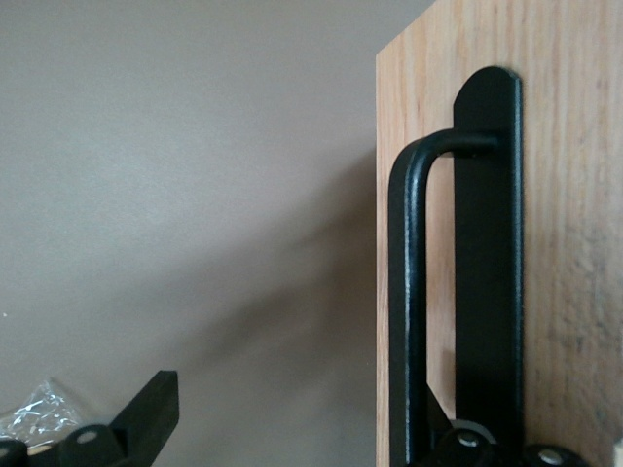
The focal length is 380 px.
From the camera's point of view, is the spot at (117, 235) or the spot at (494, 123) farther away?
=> spot at (117, 235)
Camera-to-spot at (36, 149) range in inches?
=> 11.3
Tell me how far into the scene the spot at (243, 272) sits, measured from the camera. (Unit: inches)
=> 13.3
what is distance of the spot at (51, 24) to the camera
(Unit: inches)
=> 11.3
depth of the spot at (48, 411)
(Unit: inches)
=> 11.8
